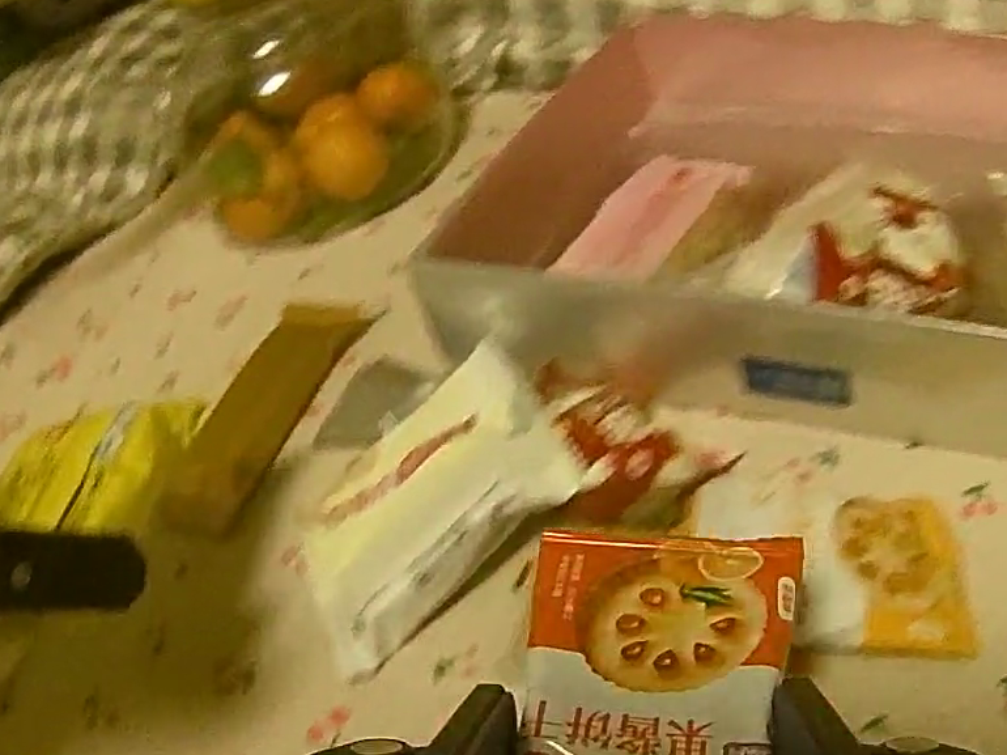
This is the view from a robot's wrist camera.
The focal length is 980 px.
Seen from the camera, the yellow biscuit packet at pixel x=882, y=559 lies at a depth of 23.1 cm.
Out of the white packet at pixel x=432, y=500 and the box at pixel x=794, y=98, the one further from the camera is the box.
